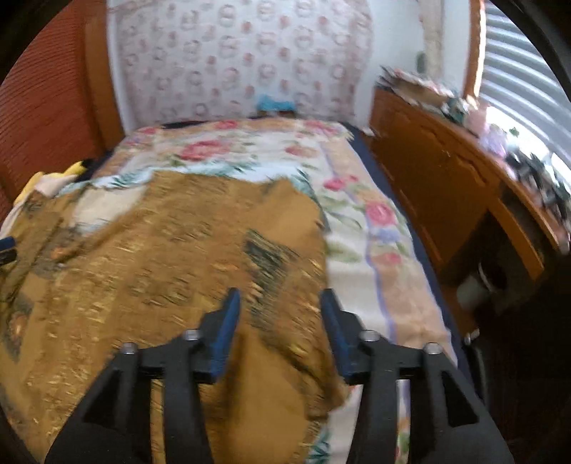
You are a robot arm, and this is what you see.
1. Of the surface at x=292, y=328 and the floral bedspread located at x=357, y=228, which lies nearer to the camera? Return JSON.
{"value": "surface at x=292, y=328"}
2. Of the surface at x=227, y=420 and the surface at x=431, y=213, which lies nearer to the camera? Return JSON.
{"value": "surface at x=227, y=420"}
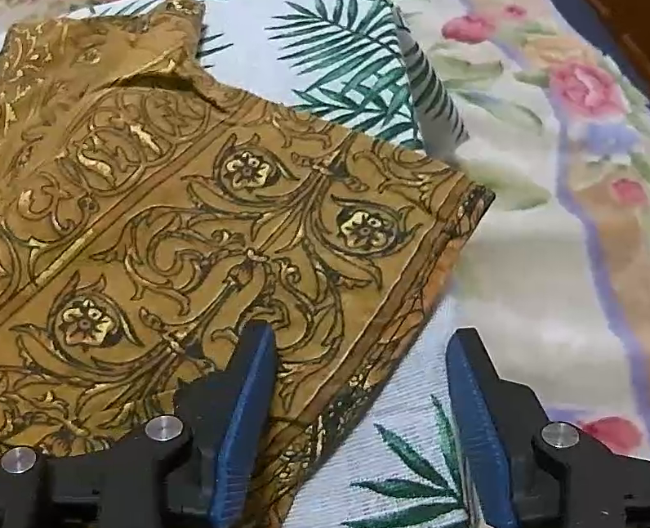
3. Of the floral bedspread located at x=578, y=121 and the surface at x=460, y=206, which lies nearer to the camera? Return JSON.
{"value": "surface at x=460, y=206"}
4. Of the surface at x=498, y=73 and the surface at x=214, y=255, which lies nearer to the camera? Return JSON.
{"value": "surface at x=214, y=255"}
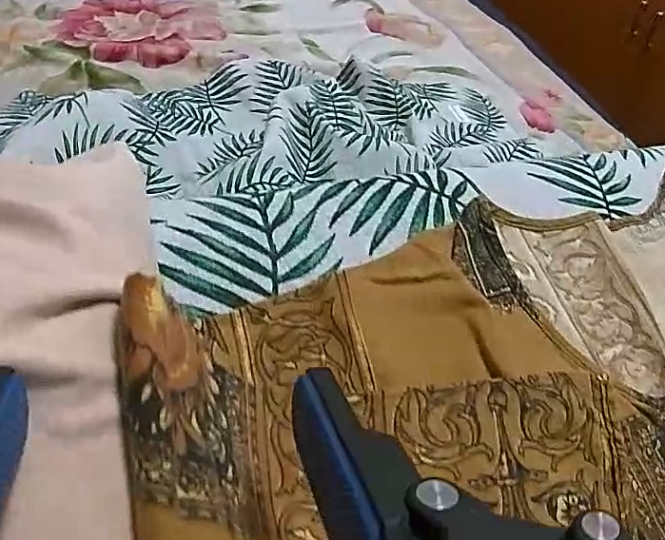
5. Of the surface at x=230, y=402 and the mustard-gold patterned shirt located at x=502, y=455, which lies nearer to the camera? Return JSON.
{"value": "surface at x=230, y=402"}
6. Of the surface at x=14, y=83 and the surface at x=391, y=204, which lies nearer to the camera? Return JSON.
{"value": "surface at x=391, y=204"}
